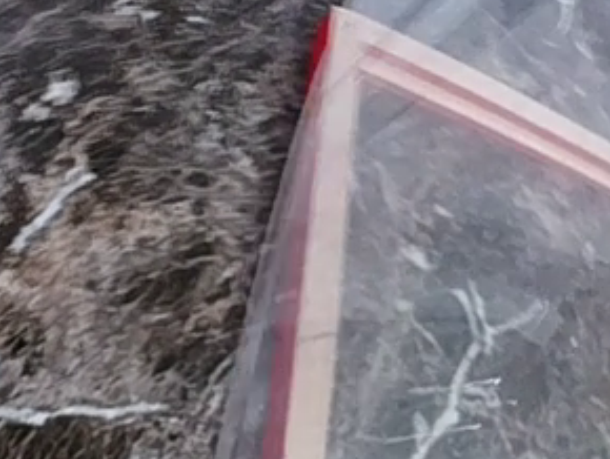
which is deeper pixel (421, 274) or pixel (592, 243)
pixel (592, 243)
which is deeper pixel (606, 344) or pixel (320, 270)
pixel (606, 344)
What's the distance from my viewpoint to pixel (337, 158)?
12.3 inches
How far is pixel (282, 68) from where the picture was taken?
12.6 inches
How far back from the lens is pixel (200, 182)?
10.9 inches
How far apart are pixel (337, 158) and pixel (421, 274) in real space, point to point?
2.4 inches
